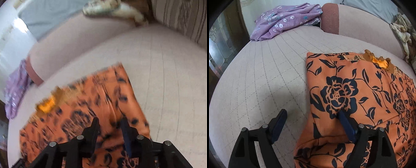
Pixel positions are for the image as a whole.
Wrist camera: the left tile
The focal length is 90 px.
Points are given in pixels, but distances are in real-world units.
Operator: What's the as-the-crow-flies distance from the point at x=28, y=102 to the point at x=53, y=24? Round it. Answer in a sentence.
Robot: Between the point at x=28, y=102 and the point at x=53, y=24, the distance is 0.50 m.
Operator: What's the depth of the point at x=123, y=24 in this frame? Round it. Answer in a sentence.
Robot: The point at x=123, y=24 sits 0.41 m from the camera.
Operator: Give me the depth of the point at x=53, y=24. Round it. Answer in a sentence.
Robot: In this image, the depth of the point at x=53, y=24 is roughly 0.43 m.
Operator: what depth is the point at x=28, y=102 at
Round it. Answer in a sentence.
Robot: From the lens, the point at x=28, y=102 is about 0.44 m away.
Operator: What's the range from the camera to the point at x=154, y=67? Round it. Answer in a sentence.
Robot: From where the picture was taken, the point at x=154, y=67 is about 0.22 m away.
Operator: How far is the point at x=123, y=24 from the point at x=154, y=67? Round it. Answer in a sentence.
Robot: The Euclidean distance from the point at x=123, y=24 to the point at x=154, y=67 measures 0.33 m.
Operator: Say whether the point at x=142, y=85 sits closer to the lens than the point at x=55, y=49 does. Yes or no?
Robot: Yes
Operator: Is the point at x=51, y=83 less than 0.25 m out from the lens? Yes or no?
Robot: No
